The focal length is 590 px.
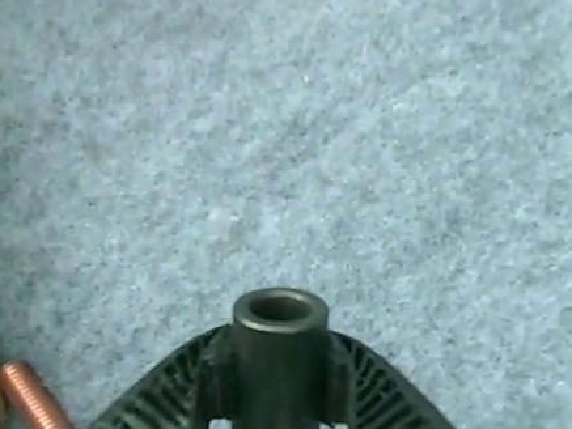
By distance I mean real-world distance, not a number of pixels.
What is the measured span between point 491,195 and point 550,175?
1.6cm

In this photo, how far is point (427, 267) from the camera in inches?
6.14

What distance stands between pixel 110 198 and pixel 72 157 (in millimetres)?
20

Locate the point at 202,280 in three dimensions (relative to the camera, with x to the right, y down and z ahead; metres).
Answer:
(-0.024, 0.019, 0.172)

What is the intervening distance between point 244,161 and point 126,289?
52 mm

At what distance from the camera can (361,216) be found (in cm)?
16.3

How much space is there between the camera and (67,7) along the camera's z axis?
20.3 centimetres

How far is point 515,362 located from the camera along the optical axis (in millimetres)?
146

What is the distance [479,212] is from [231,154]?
7.3cm

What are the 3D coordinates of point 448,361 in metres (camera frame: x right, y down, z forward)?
(0.042, 0.038, 0.150)

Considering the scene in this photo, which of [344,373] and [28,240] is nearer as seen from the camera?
[344,373]

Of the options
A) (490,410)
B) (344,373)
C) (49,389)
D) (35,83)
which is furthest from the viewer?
(35,83)

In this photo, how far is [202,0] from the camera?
7.47 inches

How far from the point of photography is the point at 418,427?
92mm

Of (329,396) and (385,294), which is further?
(385,294)

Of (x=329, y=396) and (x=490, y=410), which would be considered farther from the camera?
(x=490, y=410)

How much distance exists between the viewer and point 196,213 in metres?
0.176

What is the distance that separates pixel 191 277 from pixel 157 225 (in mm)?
20

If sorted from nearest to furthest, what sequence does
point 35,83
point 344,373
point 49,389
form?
point 344,373, point 49,389, point 35,83

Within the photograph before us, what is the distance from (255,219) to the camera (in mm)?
171

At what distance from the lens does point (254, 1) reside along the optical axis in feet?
0.606

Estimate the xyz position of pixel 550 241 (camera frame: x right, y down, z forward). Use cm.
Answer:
(6.8, 0.7, 14.9)

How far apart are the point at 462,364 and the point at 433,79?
0.257ft
